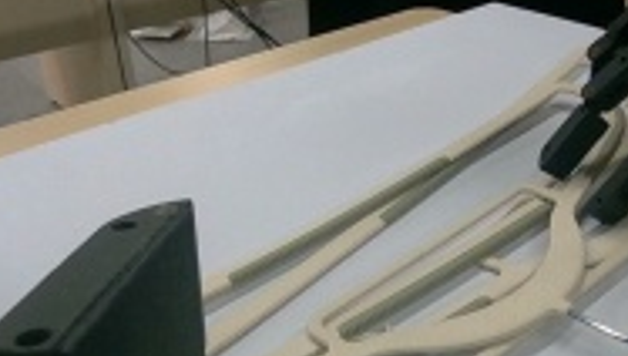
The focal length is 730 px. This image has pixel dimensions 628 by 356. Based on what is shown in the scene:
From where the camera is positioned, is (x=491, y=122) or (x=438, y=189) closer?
(x=438, y=189)

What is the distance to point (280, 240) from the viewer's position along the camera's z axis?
1.190 feet

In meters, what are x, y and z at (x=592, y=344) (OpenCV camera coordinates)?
(0.113, 0.067, 0.282)

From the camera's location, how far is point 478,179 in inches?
15.94

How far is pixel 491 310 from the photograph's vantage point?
302 millimetres

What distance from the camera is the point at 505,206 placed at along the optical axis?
37.8 centimetres

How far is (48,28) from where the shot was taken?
172.5 centimetres

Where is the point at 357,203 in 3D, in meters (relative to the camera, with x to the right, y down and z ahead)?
(0.024, 0.013, 0.385)

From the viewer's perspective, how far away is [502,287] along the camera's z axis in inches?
12.45

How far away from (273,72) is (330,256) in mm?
252

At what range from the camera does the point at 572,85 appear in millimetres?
500

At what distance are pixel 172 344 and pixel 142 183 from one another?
0.343 m

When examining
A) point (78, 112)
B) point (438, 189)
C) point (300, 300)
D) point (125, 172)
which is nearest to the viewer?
point (300, 300)

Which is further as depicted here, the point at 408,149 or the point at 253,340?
the point at 408,149

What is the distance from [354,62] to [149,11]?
133.4cm

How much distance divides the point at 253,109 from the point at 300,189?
11.8 cm

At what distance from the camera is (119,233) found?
0.091 metres

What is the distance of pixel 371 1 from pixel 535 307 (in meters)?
1.331

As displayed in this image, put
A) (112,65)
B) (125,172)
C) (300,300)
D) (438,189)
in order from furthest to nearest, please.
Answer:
(112,65) → (125,172) → (438,189) → (300,300)

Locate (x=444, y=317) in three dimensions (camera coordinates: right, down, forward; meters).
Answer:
(0.056, 0.059, 0.302)

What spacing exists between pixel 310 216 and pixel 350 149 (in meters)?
0.079

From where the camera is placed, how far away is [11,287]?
13.60 inches

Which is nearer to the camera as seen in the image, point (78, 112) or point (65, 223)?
point (65, 223)
